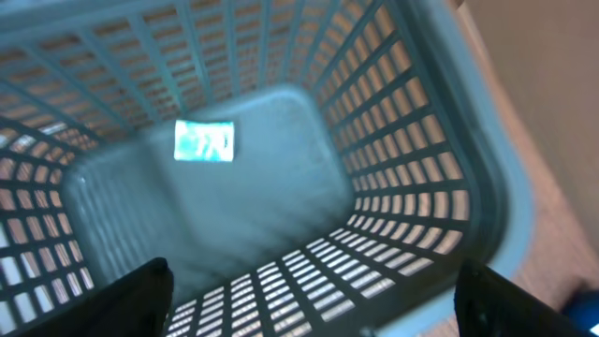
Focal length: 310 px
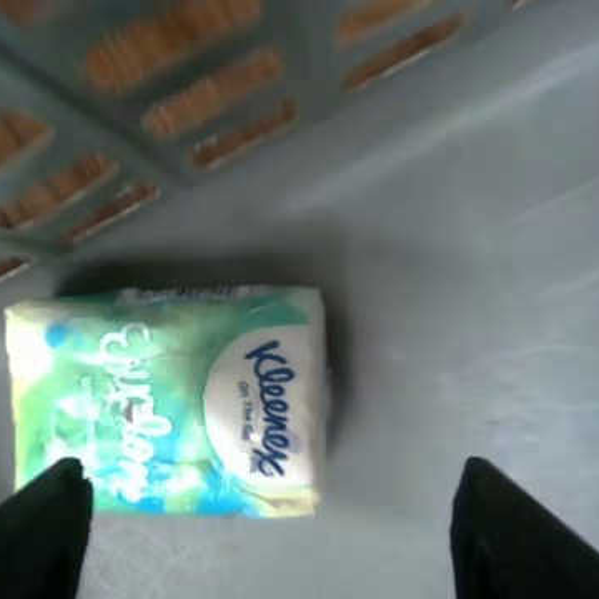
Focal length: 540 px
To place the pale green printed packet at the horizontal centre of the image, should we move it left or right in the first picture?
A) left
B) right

B) right

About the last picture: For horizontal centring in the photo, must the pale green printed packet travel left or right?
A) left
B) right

B) right

